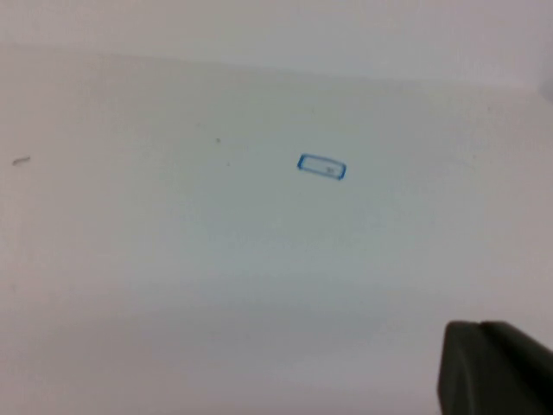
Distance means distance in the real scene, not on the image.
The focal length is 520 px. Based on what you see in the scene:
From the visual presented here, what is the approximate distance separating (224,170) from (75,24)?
23.3 cm

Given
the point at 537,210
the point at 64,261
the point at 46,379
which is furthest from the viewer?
the point at 537,210

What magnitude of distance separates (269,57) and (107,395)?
38.5cm

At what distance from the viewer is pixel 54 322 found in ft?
0.92

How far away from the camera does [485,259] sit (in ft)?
1.21

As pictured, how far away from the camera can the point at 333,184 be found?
1.340 feet

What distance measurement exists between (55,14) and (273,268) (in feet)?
1.13

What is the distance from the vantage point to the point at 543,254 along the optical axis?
381 mm

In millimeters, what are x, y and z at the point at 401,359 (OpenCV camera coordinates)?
(74, 82, 295)

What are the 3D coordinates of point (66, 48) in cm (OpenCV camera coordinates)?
(-19.8, -16.1, 51.3)

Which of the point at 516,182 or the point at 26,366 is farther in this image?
the point at 516,182

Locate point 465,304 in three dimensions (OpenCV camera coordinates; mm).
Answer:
(124, 58, 333)

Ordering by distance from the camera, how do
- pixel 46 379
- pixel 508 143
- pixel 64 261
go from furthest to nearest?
pixel 508 143 → pixel 64 261 → pixel 46 379

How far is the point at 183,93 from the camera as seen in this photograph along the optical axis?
482 mm

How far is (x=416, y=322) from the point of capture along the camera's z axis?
317 millimetres

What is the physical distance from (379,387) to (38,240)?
0.22m

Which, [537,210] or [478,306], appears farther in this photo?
[537,210]

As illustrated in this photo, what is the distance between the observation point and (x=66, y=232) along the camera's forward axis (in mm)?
331

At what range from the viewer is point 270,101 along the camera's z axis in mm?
492

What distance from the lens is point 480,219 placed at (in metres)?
0.40

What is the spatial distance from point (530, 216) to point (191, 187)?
0.27 metres

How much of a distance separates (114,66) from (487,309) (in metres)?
0.39

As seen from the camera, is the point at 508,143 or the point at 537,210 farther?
the point at 508,143
